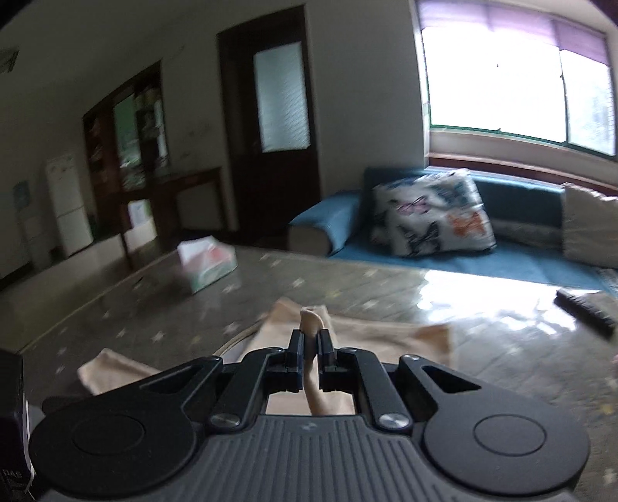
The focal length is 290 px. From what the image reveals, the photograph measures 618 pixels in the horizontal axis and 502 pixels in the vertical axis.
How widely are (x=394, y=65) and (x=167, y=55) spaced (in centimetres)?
224.7

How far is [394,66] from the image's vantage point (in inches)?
58.40

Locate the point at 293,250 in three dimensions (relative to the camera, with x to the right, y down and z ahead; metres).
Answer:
(-0.072, -0.083, 1.407)

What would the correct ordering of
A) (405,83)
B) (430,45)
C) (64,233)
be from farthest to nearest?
(64,233) > (430,45) > (405,83)

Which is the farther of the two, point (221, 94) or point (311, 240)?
point (221, 94)

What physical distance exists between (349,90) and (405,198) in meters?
0.892

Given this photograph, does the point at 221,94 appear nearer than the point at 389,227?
No

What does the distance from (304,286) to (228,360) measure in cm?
22.0

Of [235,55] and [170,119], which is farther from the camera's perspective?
[170,119]

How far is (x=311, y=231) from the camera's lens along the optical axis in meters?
1.326

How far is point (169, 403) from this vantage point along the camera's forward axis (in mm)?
60

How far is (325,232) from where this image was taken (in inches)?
51.30

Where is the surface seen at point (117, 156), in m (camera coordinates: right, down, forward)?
(-2.871, -1.674, 3.385)

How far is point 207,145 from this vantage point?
2330mm

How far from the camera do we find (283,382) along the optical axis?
96 millimetres

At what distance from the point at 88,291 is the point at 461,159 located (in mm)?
3430

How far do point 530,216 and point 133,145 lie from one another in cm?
465.5

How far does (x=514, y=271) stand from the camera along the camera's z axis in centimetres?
112.4

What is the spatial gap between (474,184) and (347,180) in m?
0.887

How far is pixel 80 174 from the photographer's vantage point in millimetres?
3187

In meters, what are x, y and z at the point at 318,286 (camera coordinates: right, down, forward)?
(0.019, 0.036, 0.539)

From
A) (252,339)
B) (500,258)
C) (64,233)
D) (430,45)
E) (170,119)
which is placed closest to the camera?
(252,339)

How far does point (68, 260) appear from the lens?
285.4 cm
